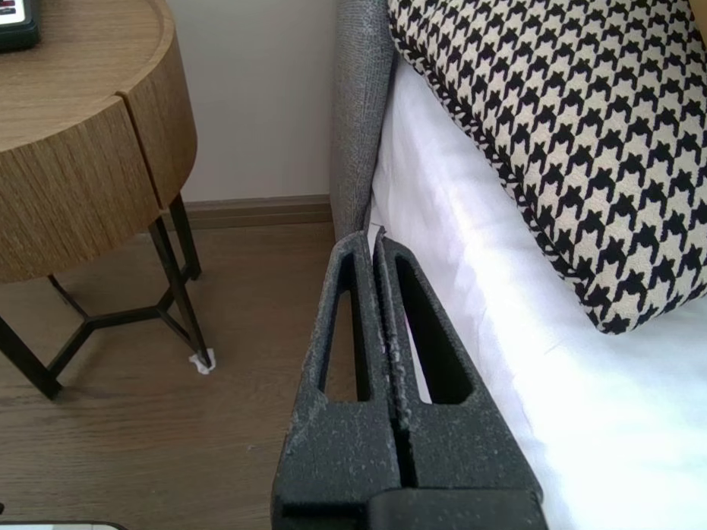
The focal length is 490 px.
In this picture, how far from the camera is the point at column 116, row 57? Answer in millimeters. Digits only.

461

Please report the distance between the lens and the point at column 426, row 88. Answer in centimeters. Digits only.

40.4

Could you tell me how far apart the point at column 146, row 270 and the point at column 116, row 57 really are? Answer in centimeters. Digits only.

61.1

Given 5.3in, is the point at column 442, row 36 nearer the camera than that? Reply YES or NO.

NO

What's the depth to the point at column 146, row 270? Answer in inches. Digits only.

39.2

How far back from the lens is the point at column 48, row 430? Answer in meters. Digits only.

0.786

